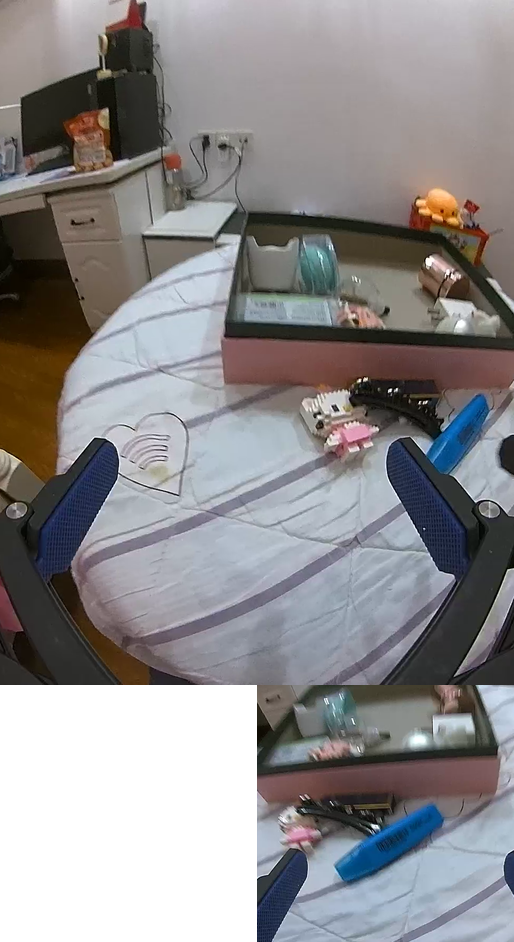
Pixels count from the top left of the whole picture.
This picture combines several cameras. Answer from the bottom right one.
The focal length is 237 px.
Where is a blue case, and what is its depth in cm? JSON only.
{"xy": [391, 843], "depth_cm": 19.1}
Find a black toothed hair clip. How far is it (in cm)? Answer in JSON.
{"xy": [340, 814], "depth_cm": 21.4}
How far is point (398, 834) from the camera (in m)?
0.193
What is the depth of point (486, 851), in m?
0.182
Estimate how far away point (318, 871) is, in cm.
19.6
